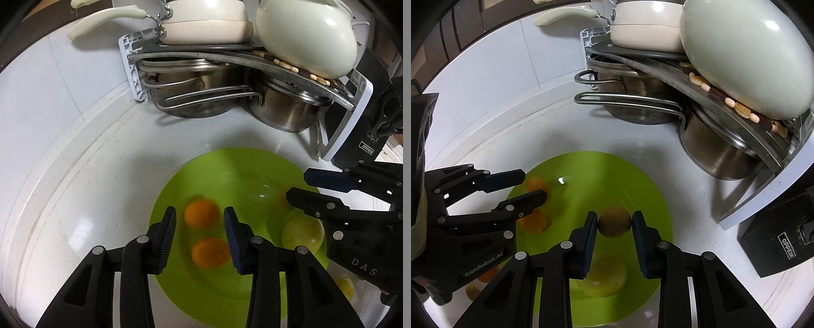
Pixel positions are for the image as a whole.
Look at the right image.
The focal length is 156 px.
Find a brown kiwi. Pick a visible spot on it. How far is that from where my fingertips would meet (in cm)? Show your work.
Where the fingertips would meet: pixel (615, 216), depth: about 12.9 cm
Brown kiwi: pixel (614, 224), depth: about 10.7 cm
Forward = object depth - fingertip depth = 10.7 - 12.9 = -2.2 cm
Right of the fingertips: about -0.1 cm
Down from the fingertips: about 0.0 cm
Straight-line distance = sqrt(forward^2 + right^2 + down^2) = sqrt((-2.2)^2 + (-0.1)^2 + 0.0^2) = 2.2 cm
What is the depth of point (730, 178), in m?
0.187
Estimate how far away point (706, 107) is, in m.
0.107
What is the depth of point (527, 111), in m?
0.317
